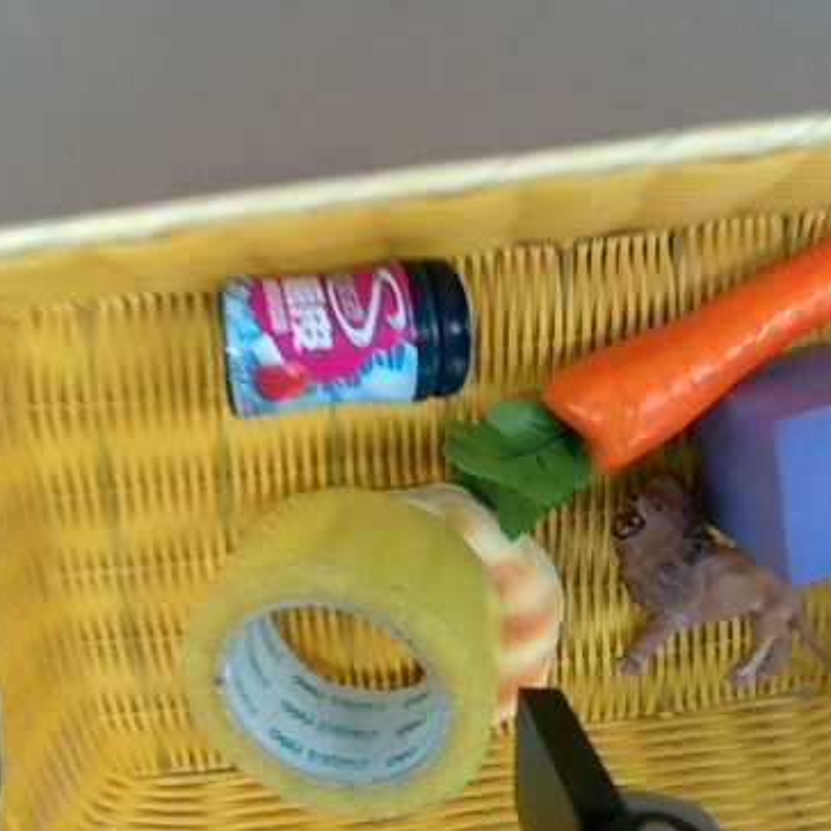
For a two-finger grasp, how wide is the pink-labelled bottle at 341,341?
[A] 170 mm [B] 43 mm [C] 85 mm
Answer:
B
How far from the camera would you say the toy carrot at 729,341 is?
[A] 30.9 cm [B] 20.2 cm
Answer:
A
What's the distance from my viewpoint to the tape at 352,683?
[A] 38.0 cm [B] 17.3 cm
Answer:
A
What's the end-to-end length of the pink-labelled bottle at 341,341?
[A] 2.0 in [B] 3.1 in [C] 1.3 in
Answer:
B
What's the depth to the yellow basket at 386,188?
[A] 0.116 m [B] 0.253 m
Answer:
B
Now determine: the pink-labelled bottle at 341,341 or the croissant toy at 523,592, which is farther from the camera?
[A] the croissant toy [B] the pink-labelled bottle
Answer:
A
